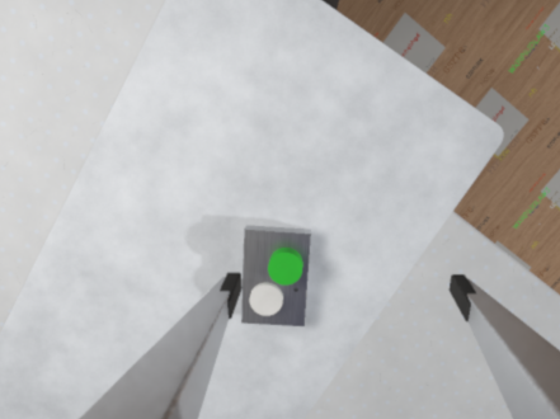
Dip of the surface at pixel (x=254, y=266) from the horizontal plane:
0 degrees
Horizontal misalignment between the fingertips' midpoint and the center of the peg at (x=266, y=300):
11 cm
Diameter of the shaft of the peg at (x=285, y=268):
3 cm
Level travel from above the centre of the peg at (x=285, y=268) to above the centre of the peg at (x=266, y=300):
4 cm
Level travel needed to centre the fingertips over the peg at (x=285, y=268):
7 cm
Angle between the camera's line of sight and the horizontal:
79 degrees
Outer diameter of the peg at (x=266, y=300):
3 cm
